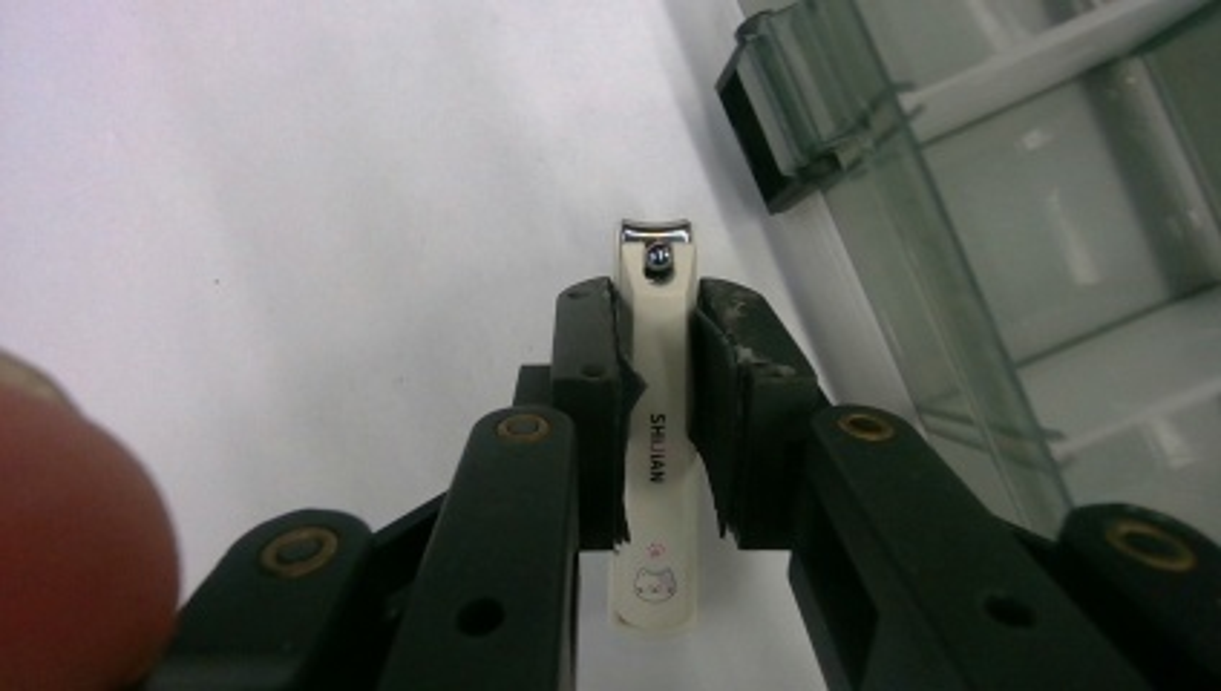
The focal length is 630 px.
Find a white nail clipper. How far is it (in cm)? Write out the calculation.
Pixel: (655, 559)
Endpoints: (653, 629), (661, 226)
Apparent span = √((661 − 653)² + (629 − 226)²) = 403 px
True span ≈ 6.3 cm
Depth = focal length × true span ÷ apparent span = 630 × 6.3 ÷ 403 = 9.8 cm
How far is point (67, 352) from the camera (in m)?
0.13
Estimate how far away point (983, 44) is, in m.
0.12
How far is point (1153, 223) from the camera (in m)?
0.12
